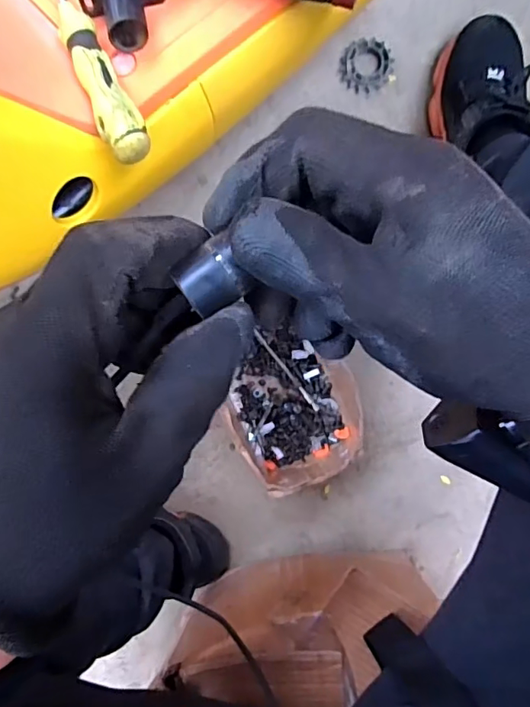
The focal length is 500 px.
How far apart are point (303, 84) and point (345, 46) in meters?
0.068

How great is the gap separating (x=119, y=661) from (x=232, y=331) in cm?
66.3

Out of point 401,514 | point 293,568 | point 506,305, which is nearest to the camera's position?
point 506,305

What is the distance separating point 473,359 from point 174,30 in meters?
0.349

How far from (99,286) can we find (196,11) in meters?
0.327

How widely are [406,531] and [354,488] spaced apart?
85 millimetres

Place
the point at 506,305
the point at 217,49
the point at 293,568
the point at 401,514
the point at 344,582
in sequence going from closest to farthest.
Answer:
the point at 506,305 < the point at 217,49 < the point at 344,582 < the point at 293,568 < the point at 401,514

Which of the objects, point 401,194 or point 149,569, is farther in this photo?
point 149,569

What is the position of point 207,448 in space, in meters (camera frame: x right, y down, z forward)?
(-0.078, 0.127, 0.658)

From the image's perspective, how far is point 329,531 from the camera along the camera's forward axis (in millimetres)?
652

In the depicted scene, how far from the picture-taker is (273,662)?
452 millimetres

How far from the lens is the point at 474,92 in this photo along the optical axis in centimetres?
58.5

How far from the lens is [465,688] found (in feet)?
1.109

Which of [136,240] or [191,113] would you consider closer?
[136,240]

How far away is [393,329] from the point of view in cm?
15.5

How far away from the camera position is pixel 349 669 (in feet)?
1.506

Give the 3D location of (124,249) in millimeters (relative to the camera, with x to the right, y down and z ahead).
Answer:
(-43, -32, 154)

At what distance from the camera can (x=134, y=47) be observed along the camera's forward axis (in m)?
0.373

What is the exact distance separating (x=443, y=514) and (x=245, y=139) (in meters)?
0.540

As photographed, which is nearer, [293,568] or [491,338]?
[491,338]

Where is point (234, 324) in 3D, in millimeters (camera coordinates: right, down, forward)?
(-11, -9, 170)

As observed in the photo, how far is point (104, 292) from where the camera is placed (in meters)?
0.148

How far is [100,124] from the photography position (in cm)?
34.4
